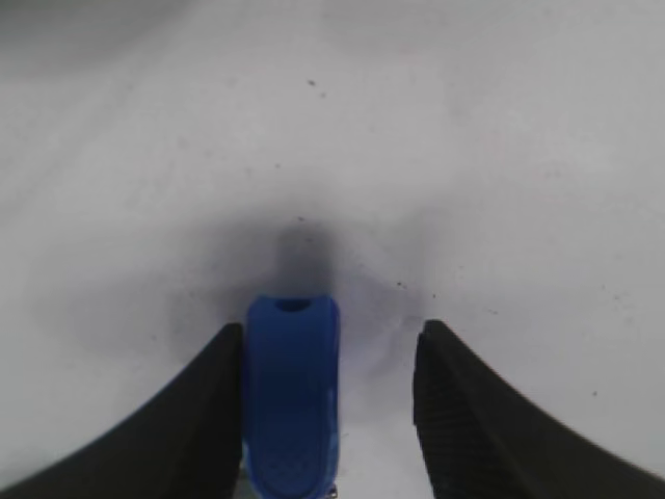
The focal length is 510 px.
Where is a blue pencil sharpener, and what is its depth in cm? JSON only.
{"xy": [292, 335], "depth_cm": 10.1}
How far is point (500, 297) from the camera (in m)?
0.130
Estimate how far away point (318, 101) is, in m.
0.115
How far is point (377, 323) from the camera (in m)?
0.131
